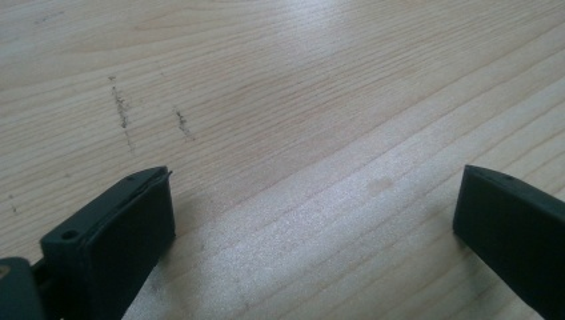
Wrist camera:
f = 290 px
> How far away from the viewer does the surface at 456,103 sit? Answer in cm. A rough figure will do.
12
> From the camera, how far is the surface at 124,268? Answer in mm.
64
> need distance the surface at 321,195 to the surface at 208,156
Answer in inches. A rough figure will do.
2
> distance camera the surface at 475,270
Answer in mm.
90
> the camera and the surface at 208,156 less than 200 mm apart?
Yep.
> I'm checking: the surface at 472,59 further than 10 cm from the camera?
Yep.
